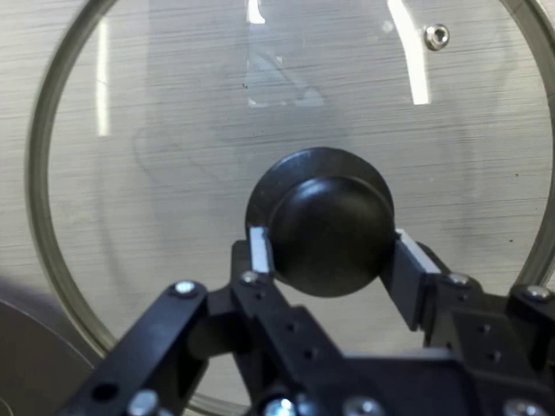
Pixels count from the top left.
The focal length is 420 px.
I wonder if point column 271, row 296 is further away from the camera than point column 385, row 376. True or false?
true
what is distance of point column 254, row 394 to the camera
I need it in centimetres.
Its depth is about 11.2 cm.
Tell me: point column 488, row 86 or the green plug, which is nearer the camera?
I don't see the green plug anywhere in the frame.
